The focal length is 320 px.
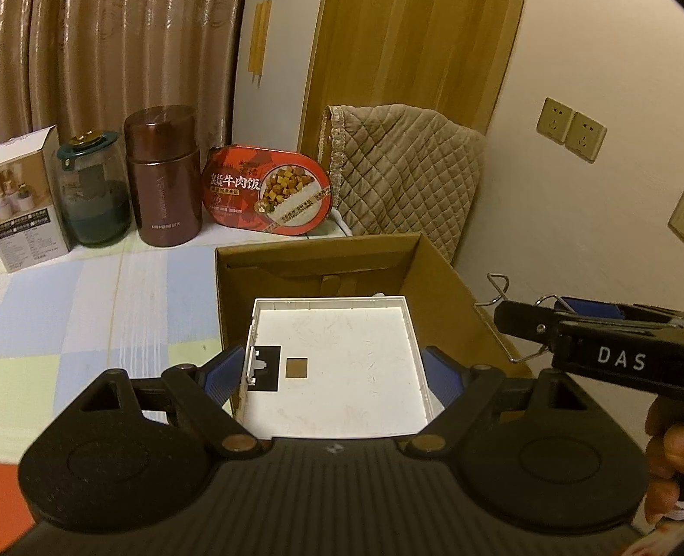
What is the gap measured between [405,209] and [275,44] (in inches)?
19.65

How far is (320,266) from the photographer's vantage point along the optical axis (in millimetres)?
311

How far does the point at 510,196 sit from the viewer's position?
0.72 metres

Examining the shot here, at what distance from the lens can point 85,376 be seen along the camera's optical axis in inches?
10.25

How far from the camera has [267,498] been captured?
0.148 feet

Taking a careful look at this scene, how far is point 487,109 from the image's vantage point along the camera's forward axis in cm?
68.0

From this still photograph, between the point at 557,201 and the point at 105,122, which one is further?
the point at 105,122

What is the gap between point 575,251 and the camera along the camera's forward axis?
0.59 metres

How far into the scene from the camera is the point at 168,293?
0.38 meters

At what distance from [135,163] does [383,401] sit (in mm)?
421

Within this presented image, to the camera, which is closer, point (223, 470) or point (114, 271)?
point (223, 470)

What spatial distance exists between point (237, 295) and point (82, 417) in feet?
0.83

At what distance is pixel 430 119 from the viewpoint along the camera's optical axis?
585 millimetres

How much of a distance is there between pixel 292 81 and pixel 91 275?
1.653 ft

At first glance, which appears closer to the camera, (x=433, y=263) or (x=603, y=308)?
(x=603, y=308)

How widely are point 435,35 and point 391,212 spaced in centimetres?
39.7

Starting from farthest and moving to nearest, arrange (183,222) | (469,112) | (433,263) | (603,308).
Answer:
(469,112)
(183,222)
(433,263)
(603,308)

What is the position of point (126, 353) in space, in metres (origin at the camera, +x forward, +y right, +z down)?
(0.299, -0.242, 0.086)

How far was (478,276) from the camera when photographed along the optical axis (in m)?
0.87

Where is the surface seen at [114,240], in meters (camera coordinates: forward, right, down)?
(0.421, -0.360, -0.059)

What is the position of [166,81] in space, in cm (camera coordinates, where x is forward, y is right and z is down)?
(92.2, -65.8, -73.9)

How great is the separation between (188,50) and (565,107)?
1.25 meters

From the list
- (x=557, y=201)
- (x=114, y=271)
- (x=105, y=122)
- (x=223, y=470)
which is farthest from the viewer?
(x=105, y=122)
